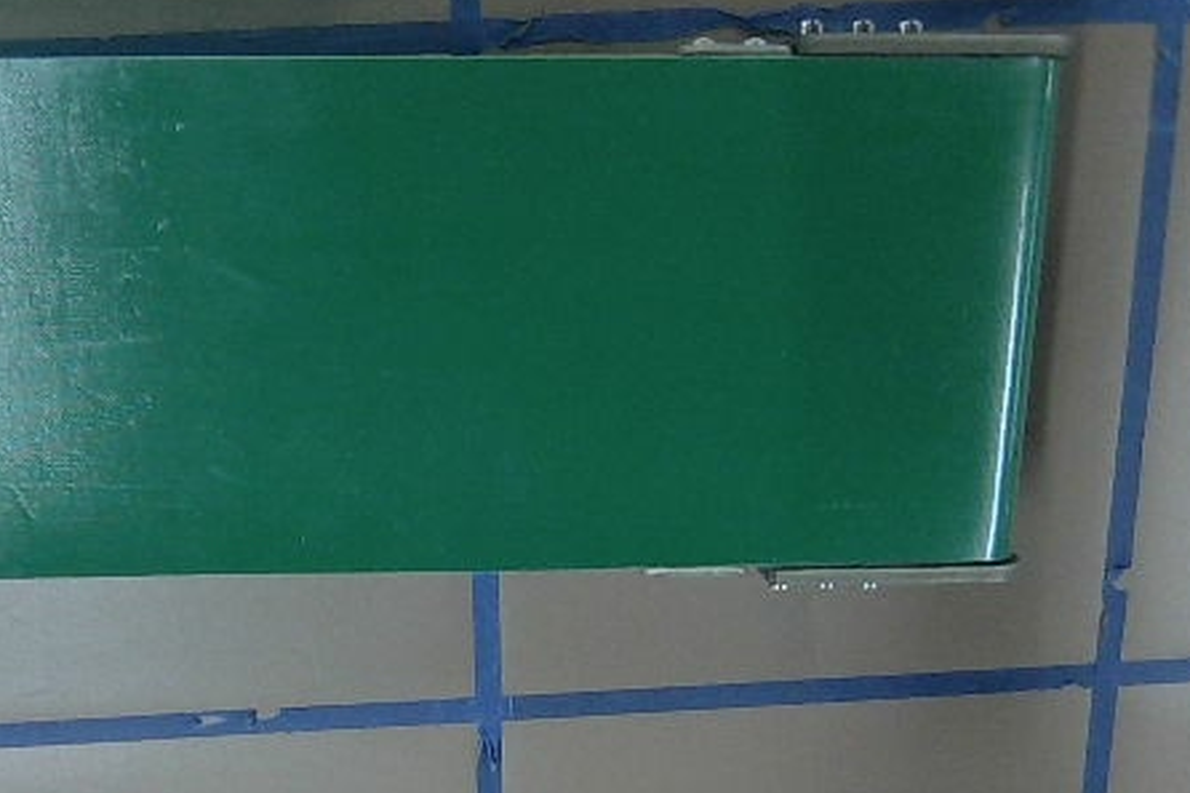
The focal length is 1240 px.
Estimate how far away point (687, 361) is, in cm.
36.9
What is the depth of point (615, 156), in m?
0.353
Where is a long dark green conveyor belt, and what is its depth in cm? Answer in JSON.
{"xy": [382, 311], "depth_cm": 36.2}
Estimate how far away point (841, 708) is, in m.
0.477
